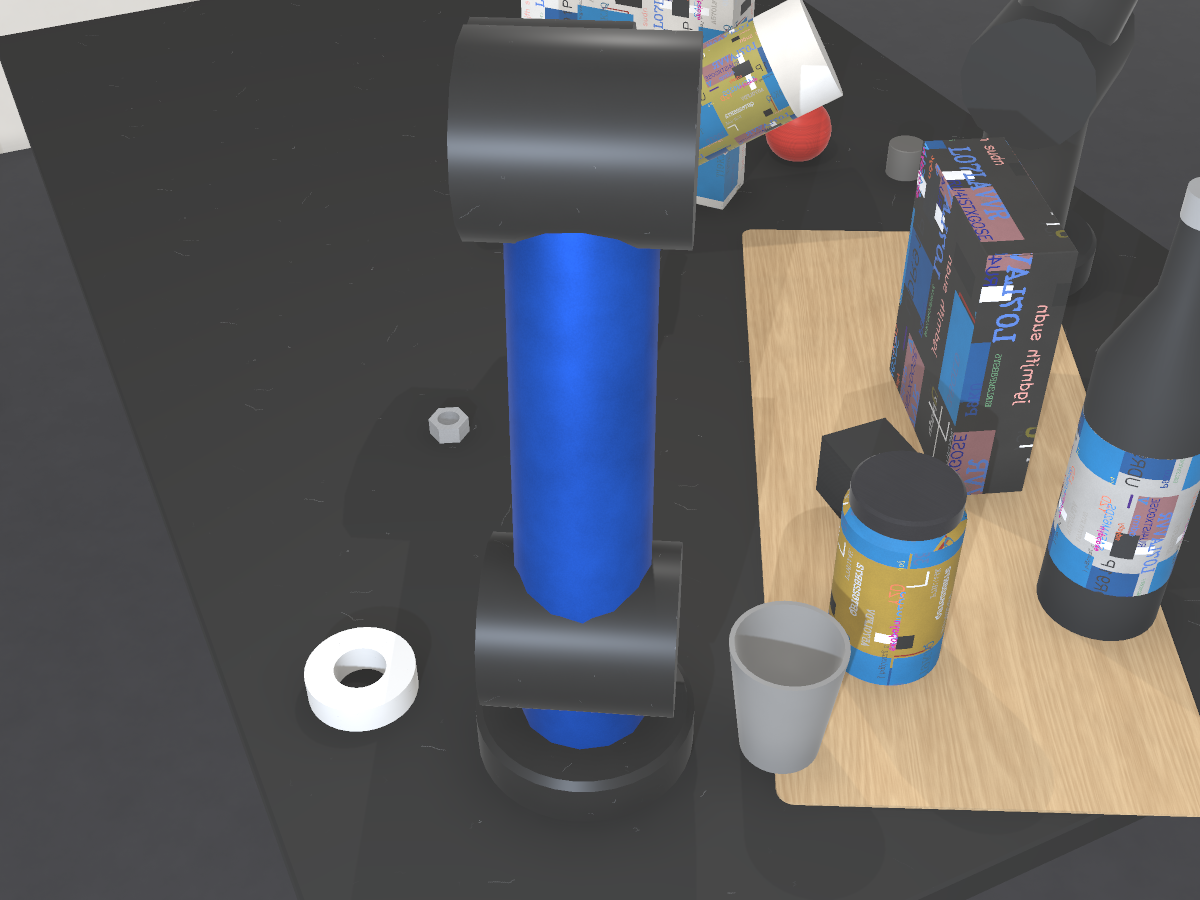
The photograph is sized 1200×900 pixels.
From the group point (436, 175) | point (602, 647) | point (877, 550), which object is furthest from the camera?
point (436, 175)

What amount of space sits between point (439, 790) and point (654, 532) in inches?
9.93

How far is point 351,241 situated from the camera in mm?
1295

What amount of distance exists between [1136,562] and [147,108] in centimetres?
109.5

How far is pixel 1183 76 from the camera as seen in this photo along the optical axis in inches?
129.38

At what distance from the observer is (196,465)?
105.9 centimetres

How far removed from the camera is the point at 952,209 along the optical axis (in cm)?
95.5

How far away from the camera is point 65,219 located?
1.329m

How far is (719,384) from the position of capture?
1.128 m

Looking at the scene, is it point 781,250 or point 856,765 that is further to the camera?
point 781,250

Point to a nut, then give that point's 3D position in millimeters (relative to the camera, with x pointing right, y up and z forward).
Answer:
(449, 425), at (-111, 18, 1070)

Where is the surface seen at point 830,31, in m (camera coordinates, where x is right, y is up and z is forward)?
(0.260, 0.471, 1.631)

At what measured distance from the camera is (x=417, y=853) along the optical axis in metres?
0.801

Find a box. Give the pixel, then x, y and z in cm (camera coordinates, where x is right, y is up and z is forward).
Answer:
(979, 310), at (24.1, 8.9, 92.0)

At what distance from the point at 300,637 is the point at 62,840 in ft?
3.243

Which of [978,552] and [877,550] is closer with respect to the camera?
[877,550]

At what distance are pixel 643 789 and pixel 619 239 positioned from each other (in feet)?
1.074

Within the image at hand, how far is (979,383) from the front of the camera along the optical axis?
0.958 metres

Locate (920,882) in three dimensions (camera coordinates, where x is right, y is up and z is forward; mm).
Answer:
(174, -234, 784)
